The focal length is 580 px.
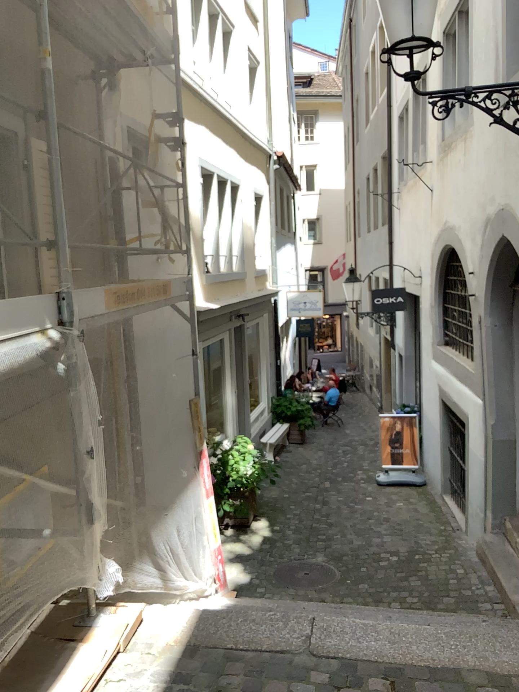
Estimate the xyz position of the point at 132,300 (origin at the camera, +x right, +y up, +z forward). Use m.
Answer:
(-0.79, 0.27, 3.56)

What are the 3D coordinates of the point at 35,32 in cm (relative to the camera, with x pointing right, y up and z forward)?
(-96, 132, 244)

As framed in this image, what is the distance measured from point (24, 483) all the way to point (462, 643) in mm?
2083

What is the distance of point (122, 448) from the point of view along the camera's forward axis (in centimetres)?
341

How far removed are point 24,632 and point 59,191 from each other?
5.95ft

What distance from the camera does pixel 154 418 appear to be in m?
3.84

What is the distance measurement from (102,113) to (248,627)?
9.22 ft

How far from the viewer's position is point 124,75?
11.5 ft

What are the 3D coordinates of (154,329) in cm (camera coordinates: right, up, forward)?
(-72, 10, 391)

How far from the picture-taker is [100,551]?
2859 millimetres

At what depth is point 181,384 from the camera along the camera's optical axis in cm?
419

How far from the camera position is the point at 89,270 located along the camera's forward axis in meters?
2.94

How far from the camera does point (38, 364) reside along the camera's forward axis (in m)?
2.41

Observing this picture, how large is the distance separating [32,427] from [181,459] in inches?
74.5

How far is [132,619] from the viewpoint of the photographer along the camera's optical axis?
2914 millimetres

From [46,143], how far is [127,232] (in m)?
1.01

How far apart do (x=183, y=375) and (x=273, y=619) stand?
1.86m

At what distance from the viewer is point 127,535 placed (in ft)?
11.5
